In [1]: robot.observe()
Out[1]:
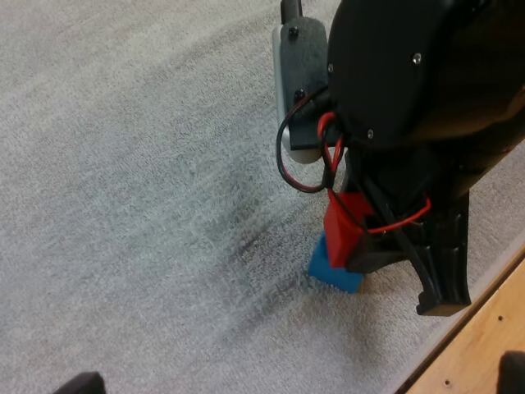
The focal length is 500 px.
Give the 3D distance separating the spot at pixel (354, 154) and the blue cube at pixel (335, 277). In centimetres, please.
11.8 cm
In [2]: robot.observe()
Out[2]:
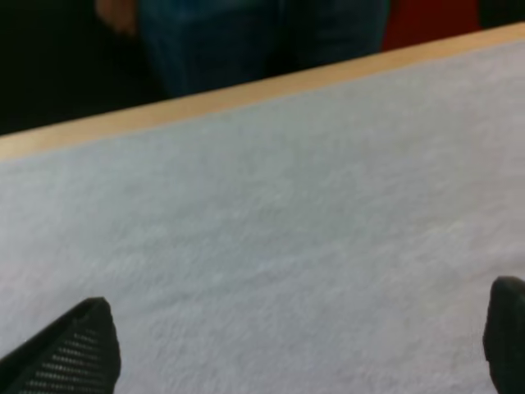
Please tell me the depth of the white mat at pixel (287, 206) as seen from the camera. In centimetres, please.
41.4 cm
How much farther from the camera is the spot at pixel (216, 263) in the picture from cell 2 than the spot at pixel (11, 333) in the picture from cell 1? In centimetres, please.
8.0 cm
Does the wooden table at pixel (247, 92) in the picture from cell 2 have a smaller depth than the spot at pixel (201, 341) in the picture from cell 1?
no
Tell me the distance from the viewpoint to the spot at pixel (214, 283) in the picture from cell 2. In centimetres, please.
37.7 cm
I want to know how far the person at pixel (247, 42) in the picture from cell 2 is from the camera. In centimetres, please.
69.8 cm
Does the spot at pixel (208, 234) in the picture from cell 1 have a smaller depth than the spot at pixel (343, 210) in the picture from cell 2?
yes
